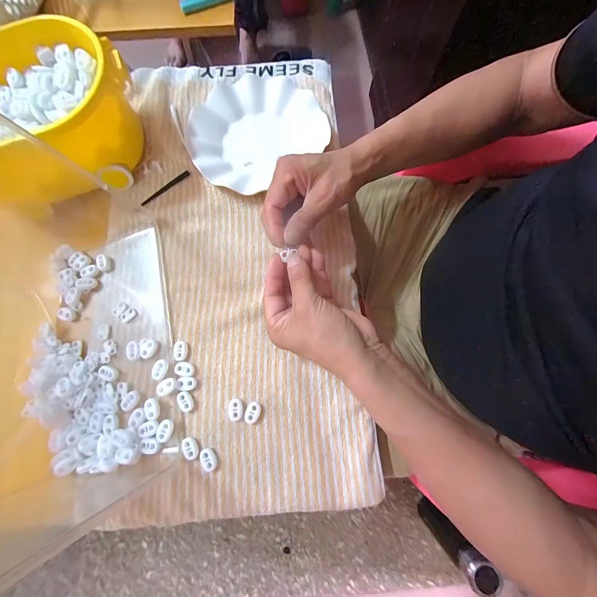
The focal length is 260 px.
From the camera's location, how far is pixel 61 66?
301 millimetres

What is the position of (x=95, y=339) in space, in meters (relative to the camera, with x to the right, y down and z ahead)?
(-0.238, 0.048, 0.303)

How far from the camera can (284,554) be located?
676 mm

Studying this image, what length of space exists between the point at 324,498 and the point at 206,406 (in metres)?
0.156

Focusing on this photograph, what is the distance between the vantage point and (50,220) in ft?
1.104

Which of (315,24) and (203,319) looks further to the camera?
(315,24)

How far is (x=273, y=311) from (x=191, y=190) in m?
0.220

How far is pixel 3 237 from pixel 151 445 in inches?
12.71

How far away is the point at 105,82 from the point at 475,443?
1.610 feet

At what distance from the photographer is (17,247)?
330mm

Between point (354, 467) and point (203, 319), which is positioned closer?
point (354, 467)

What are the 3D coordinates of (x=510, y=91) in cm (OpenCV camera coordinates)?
(22.5, -22.0, 27.3)

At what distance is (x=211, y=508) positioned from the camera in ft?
0.867

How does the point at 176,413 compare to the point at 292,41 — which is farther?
the point at 292,41

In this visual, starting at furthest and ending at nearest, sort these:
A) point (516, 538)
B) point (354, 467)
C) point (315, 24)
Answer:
point (315, 24) > point (354, 467) > point (516, 538)

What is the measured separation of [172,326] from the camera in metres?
0.307

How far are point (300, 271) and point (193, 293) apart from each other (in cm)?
15.3

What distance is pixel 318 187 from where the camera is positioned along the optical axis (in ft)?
0.815

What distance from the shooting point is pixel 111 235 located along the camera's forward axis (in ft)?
1.092

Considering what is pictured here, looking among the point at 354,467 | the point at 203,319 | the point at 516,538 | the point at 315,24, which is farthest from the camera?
the point at 315,24

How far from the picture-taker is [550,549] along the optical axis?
0.182 m

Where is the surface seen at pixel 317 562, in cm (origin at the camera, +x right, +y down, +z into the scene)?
(4.7, 66.2, 64.4)

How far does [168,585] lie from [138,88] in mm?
1114
